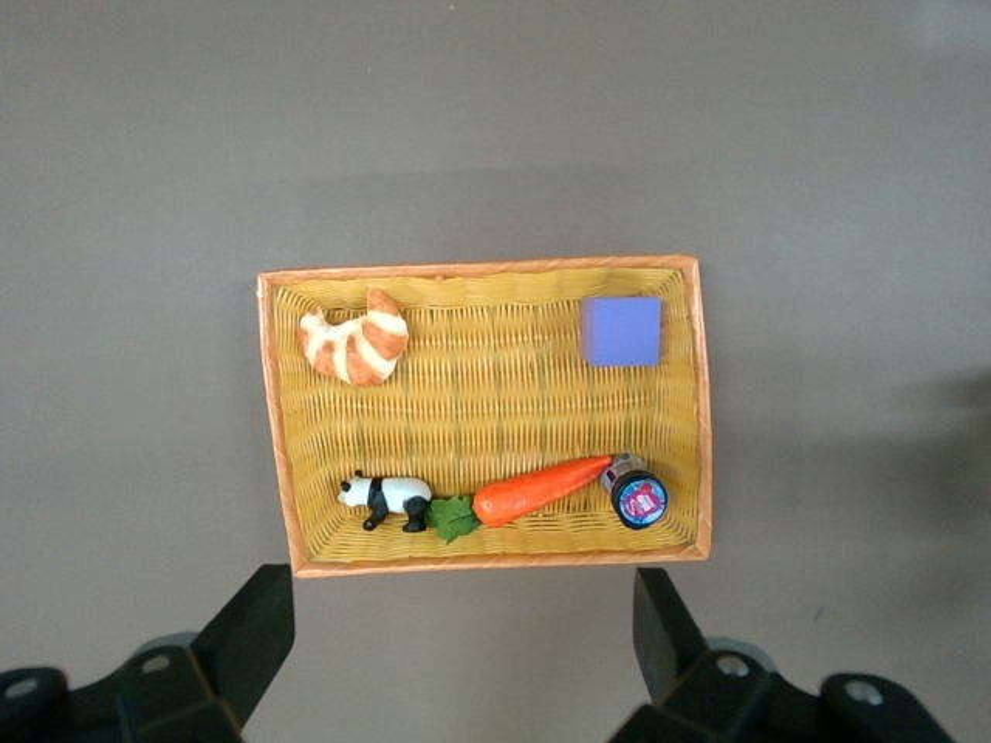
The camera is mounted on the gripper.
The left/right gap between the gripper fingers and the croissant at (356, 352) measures 12.2 cm to the left.
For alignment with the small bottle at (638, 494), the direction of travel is right.
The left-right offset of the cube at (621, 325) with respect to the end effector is 11.8 cm to the right.
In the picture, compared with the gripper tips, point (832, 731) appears lower.
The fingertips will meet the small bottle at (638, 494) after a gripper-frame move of 13.2 cm to the right, 7.2 cm down and 36.0 cm forward.
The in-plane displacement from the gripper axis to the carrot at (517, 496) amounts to 2.6 cm to the right and 8.9 cm down.
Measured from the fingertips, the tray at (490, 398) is 44.1 cm away.
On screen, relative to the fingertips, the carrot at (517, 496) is higher.
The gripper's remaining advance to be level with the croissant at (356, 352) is 39.2 cm.
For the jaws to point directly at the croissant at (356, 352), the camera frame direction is up.
